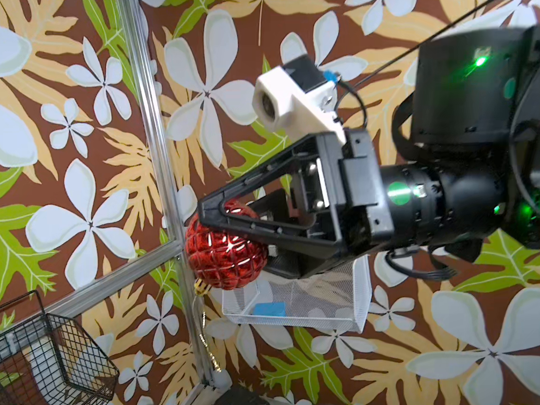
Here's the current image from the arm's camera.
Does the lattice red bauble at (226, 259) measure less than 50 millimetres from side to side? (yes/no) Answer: Yes.
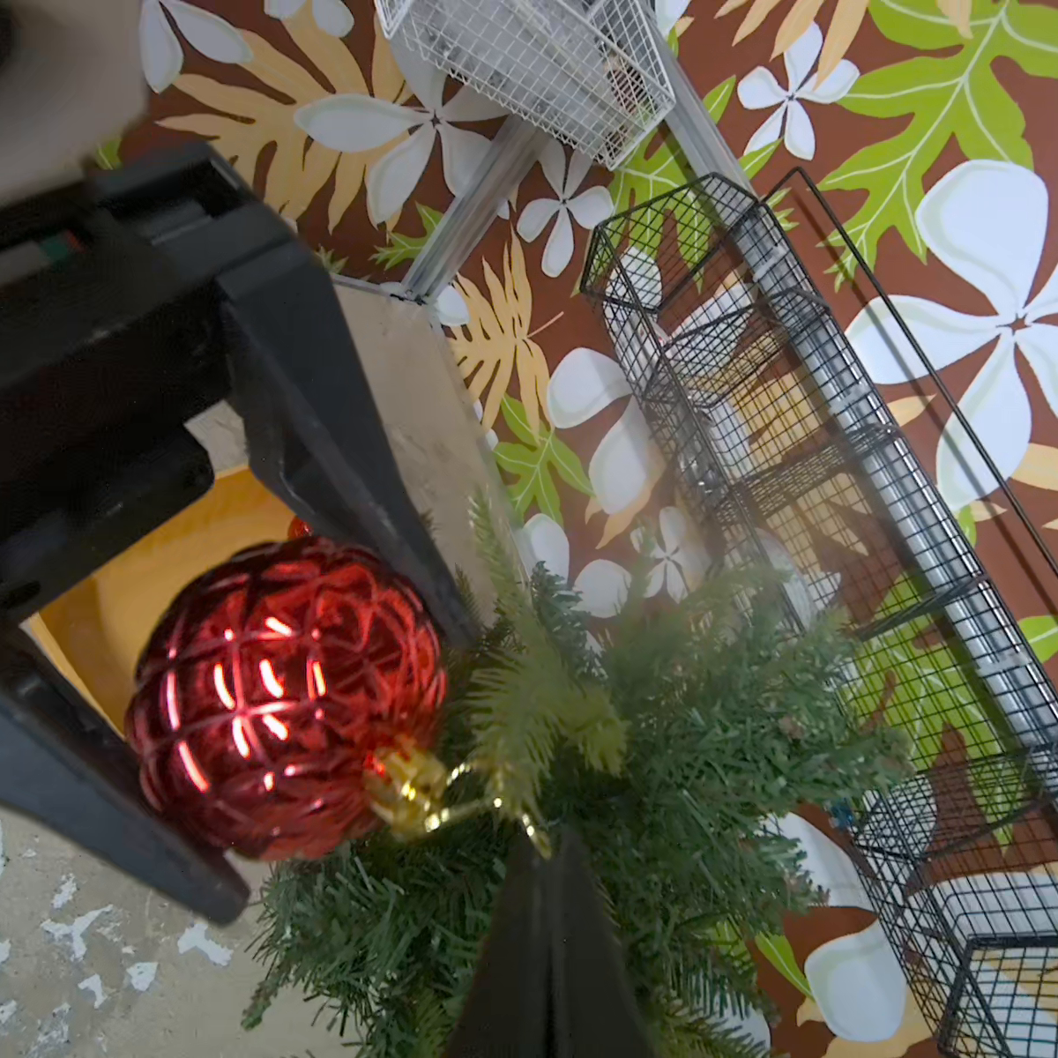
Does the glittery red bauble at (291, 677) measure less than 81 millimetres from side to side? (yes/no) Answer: Yes.
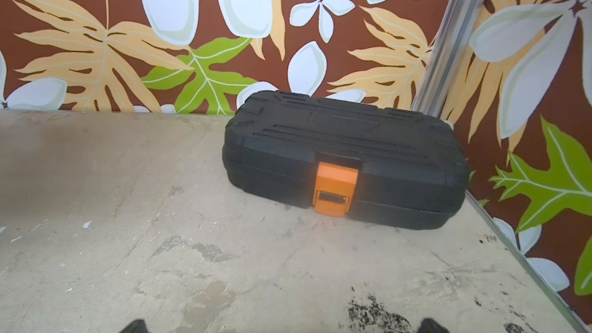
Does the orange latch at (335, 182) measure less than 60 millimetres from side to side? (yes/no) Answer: Yes.
